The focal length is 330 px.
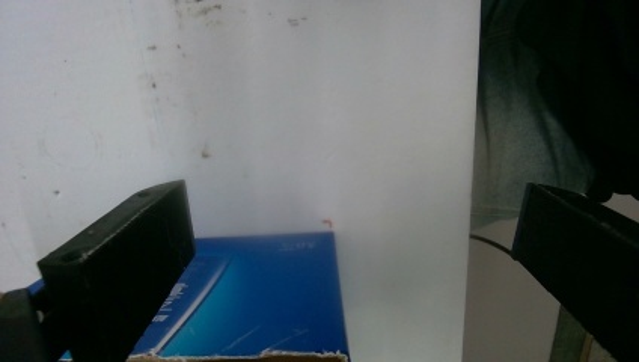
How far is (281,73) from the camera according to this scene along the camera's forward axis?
291 mm

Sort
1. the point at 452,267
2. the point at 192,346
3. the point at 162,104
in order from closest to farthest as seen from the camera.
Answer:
1. the point at 192,346
2. the point at 162,104
3. the point at 452,267

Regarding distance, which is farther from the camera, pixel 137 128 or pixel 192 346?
pixel 137 128

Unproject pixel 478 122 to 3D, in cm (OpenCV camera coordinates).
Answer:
(20.0, -7.4, 41.1)

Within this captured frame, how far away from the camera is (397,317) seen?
0.359 m

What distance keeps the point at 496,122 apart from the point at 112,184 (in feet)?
1.448

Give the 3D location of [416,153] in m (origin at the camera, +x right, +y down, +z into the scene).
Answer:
(0.092, -0.027, 0.312)

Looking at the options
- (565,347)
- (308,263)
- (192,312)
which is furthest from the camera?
(565,347)

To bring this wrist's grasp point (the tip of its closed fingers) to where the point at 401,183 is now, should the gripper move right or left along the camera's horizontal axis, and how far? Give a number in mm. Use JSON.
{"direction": "right", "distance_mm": 70}

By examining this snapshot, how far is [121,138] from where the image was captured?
1.002 feet

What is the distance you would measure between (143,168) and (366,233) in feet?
0.746

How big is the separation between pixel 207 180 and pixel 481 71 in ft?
1.173

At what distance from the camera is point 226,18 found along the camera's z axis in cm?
27.9

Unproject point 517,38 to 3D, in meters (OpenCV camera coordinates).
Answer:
(0.232, -0.168, 0.380)

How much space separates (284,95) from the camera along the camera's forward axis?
297 mm

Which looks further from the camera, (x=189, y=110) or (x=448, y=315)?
(x=448, y=315)

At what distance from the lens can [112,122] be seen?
302 mm

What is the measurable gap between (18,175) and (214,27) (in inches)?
9.45

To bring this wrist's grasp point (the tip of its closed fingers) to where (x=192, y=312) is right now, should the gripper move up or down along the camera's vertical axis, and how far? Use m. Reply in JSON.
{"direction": "down", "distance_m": 0.080}

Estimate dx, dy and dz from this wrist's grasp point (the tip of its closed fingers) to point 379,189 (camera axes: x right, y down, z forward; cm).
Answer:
(4.8, 0.0, 20.7)

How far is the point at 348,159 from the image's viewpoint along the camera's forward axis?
0.313 meters

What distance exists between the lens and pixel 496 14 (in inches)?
15.68

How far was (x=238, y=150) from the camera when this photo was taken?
309 mm

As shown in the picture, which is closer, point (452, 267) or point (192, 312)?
point (192, 312)

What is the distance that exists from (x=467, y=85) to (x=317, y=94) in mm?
137

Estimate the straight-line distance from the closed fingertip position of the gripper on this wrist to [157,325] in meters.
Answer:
0.166

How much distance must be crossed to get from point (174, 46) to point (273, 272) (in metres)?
0.213
